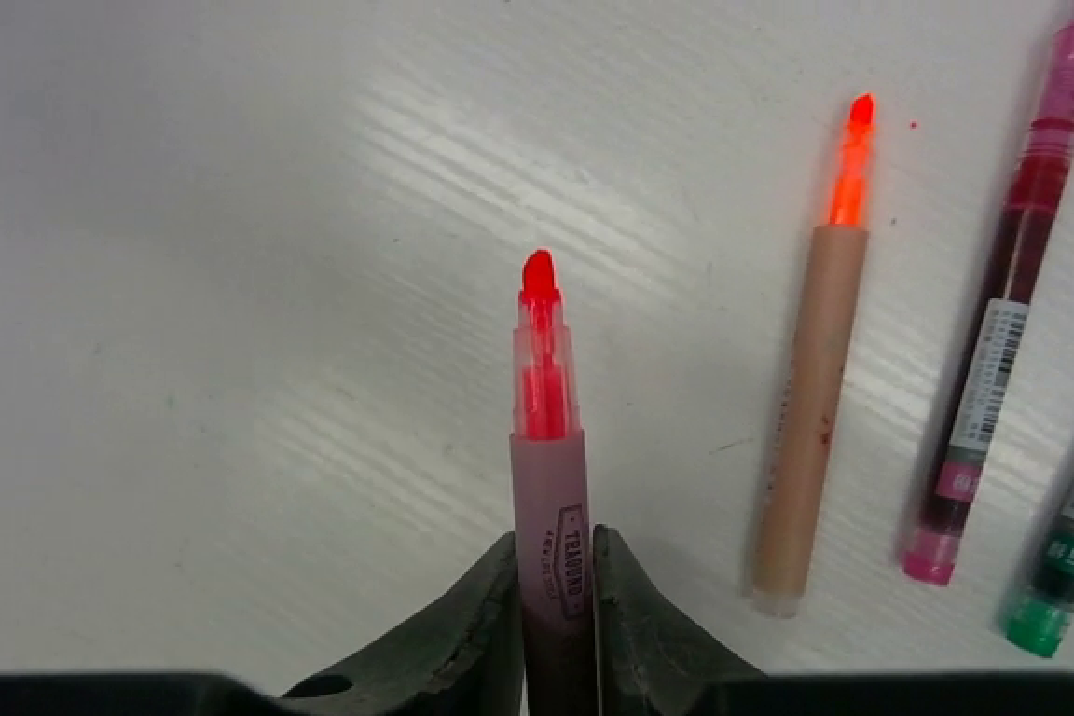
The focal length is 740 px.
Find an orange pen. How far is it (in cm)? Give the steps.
Location: (815, 375)
Edge pixels: (771, 611), (864, 94)
Apparent size = √((864 - 771)² + (611 - 94)²) = 525 px
Physical size ≈ 10.7 cm
Depth = focal length × physical size / apparent size = 740 × 10.7 / 525 = 15.1 cm
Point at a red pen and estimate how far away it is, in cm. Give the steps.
Location: (550, 504)
Edge pixels: (519, 572), (591, 568)
Apparent size = √((591 - 519)² + (572 - 568)²) = 72 px
Physical size ≈ 1.1 cm
Depth = focal length × physical size / apparent size = 740 × 1.1 / 72 = 11.3 cm
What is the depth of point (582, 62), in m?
0.152
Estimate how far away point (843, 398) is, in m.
0.154
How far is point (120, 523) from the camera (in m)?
0.178
